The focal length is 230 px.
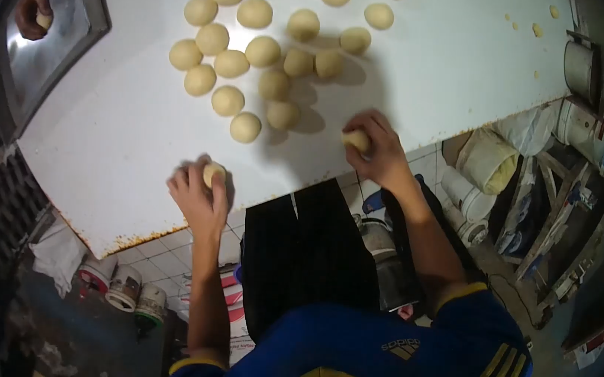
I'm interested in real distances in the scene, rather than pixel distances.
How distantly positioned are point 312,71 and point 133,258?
197.3cm

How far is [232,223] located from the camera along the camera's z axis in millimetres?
1467

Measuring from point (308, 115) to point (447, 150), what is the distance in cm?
133.0

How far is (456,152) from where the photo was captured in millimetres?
1188

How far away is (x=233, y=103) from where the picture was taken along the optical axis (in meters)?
0.318

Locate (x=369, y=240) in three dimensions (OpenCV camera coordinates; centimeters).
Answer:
(44.1, 34.0, 145.4)

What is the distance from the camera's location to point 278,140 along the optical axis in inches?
15.29

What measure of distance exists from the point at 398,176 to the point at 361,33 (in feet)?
0.767

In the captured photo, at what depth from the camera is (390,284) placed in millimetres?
1208

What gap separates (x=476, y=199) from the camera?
119.6 cm

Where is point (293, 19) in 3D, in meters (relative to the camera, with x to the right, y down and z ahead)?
(-0.012, -0.239, 0.262)

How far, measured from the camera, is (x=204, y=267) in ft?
1.194

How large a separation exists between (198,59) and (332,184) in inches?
23.86

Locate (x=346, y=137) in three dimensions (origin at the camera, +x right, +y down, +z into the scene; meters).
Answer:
(0.076, -0.087, 0.386)

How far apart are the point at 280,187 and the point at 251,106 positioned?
0.164 m

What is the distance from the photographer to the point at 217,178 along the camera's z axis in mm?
372

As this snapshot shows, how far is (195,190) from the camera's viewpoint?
346 millimetres
